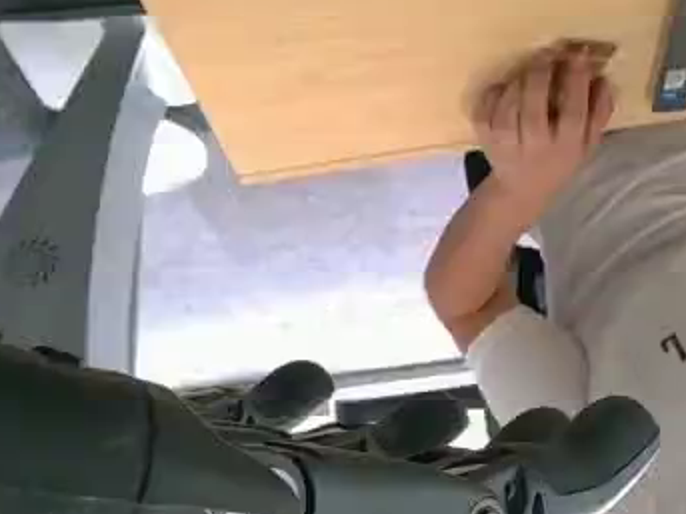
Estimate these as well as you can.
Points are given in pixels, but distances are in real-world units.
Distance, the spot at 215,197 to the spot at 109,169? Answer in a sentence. Going straight from the spot at 215,197 to the spot at 109,169 covers 0.71 m.
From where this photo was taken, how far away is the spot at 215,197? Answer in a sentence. The distance between the camera and the spot at 215,197 comes out to 2.20 m.
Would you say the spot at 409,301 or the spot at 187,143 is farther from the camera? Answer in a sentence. Out of the spot at 409,301 and the spot at 187,143, the one further from the camera is the spot at 409,301.
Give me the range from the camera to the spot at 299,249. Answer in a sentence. In camera coordinates, the spot at 299,249 has a depth of 2.47 m.
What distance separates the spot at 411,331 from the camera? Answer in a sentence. The range from the camera to the spot at 411,331 is 3.10 m.
